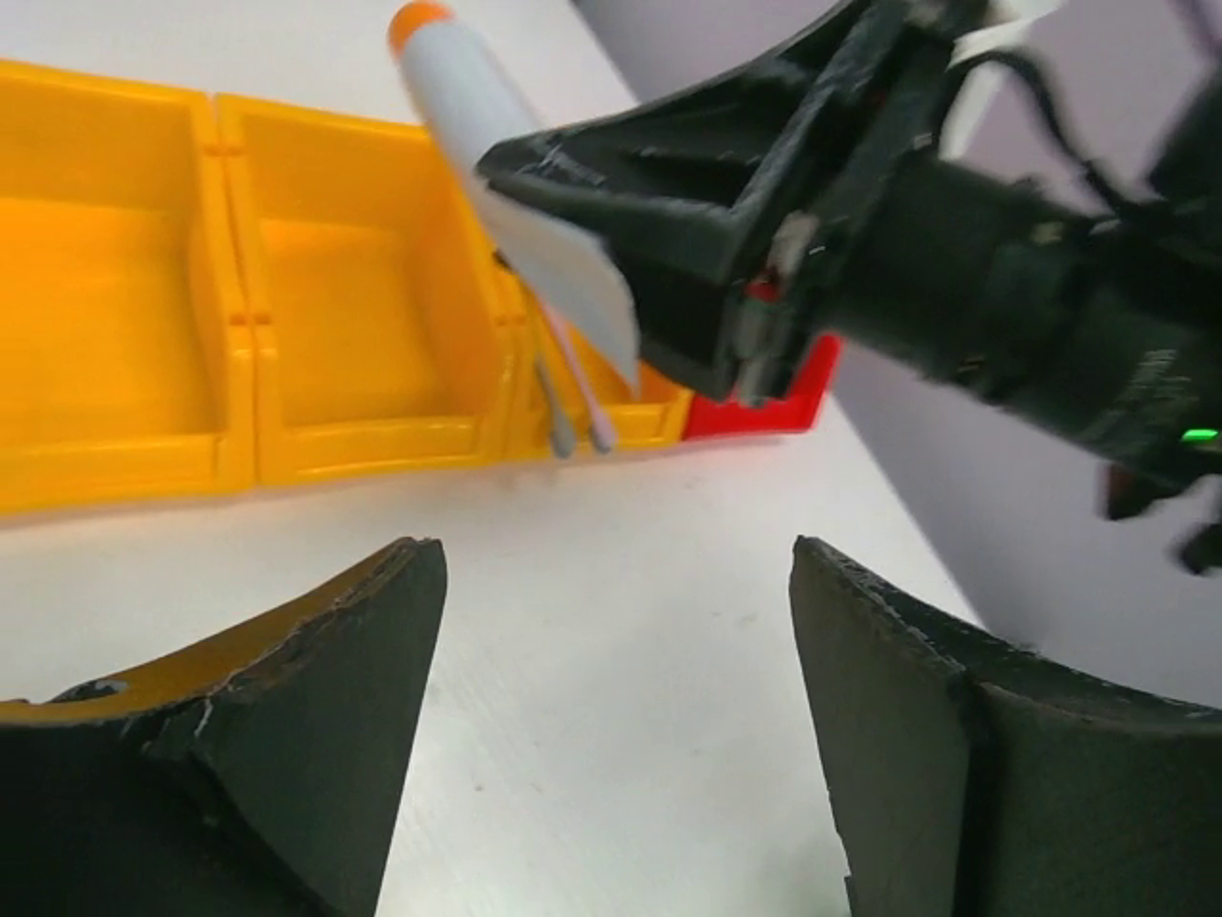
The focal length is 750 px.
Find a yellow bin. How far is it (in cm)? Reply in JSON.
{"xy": [125, 335], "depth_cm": 35.4}
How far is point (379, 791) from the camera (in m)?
0.114
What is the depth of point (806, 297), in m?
0.191
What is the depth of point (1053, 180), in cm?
48.4
